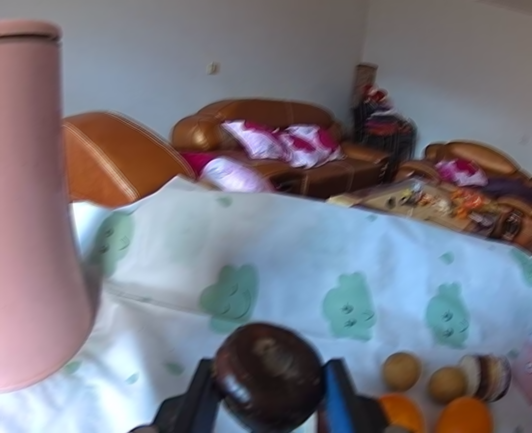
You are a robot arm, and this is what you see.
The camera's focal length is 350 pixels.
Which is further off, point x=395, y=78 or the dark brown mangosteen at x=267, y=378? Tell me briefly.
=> My answer is point x=395, y=78.
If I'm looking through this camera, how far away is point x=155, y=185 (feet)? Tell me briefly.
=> Its depth is about 3.4 ft.
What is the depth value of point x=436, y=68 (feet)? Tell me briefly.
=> Looks like 12.4 ft.
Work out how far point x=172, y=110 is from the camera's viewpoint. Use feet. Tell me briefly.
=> The camera is 8.2 ft from point x=172, y=110.
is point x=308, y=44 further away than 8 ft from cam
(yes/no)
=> Yes
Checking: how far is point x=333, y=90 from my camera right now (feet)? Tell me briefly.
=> Maybe 13.2 ft.
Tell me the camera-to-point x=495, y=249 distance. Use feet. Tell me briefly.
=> It's 1.0 ft away.
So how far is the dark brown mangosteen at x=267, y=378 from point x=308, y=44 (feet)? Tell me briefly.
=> Looks like 12.8 ft.
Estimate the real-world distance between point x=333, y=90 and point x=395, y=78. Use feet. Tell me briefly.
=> 3.0 ft or so.
